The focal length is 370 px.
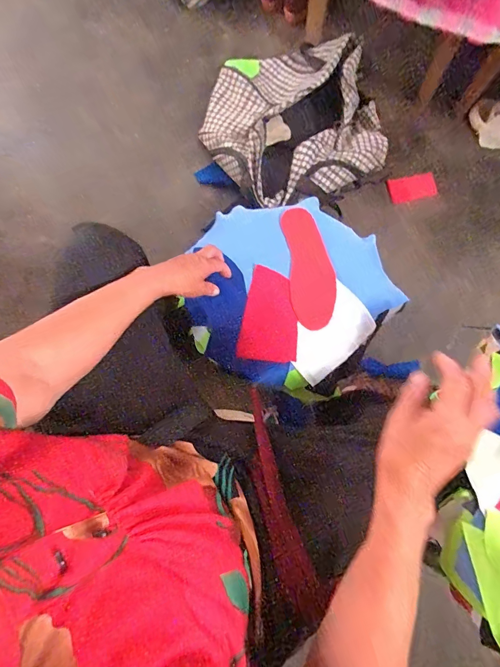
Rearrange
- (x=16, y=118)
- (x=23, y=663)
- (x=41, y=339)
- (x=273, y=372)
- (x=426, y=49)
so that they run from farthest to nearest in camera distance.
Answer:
(x=16, y=118) > (x=426, y=49) > (x=273, y=372) > (x=41, y=339) > (x=23, y=663)

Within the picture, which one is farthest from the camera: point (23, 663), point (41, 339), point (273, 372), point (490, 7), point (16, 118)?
point (16, 118)

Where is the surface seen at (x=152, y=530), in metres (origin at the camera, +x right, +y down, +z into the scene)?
(-0.075, 0.152, 0.284)

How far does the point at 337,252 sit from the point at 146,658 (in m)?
0.588

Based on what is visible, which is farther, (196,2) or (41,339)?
(196,2)

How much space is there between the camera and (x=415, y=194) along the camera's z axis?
102.1 cm

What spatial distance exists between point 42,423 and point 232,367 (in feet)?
0.982

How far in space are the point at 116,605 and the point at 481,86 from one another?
129.3 centimetres

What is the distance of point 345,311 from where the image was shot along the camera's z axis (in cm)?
60.8

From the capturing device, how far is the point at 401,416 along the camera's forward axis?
0.349m

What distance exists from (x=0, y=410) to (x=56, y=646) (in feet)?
0.708

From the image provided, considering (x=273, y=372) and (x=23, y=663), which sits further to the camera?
(x=273, y=372)

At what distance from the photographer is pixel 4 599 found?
183 mm

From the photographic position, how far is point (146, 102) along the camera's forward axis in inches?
47.86

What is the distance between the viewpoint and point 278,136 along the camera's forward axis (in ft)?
3.285

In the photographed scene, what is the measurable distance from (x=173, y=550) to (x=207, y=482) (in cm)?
10.5

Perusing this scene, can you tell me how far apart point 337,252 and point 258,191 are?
34.0 centimetres

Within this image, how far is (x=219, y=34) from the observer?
109.2cm

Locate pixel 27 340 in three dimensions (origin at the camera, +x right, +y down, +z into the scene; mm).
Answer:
(-242, 8, 400)

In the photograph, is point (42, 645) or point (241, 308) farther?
point (241, 308)

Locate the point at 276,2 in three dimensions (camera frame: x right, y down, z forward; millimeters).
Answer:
(77, -947, 1051)

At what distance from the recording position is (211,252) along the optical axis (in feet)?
1.962

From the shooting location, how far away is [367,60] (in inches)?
37.60
